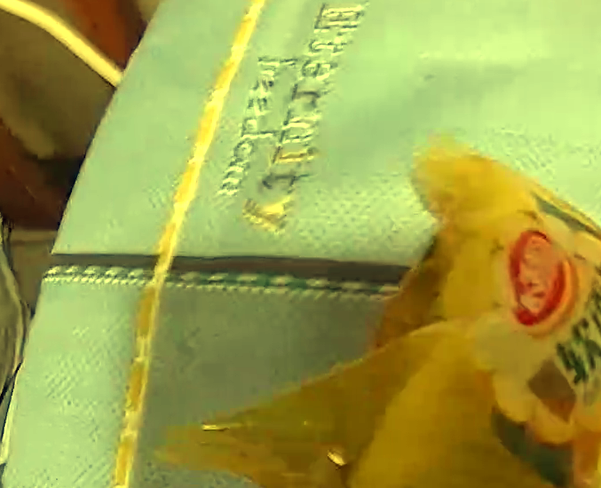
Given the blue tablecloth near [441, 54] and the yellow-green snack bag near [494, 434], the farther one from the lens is the blue tablecloth.
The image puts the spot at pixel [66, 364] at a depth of 15.3 centimetres.
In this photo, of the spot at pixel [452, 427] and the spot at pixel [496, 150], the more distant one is the spot at pixel [496, 150].
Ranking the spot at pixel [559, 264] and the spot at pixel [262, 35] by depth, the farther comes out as the spot at pixel [262, 35].
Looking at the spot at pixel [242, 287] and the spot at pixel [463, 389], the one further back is the spot at pixel [242, 287].
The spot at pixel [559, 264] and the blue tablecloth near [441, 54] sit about 10.0 centimetres from each other.
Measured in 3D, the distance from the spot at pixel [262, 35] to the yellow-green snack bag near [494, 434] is 15.2 centimetres.
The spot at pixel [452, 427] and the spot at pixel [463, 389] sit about 0.6 centimetres from each other.
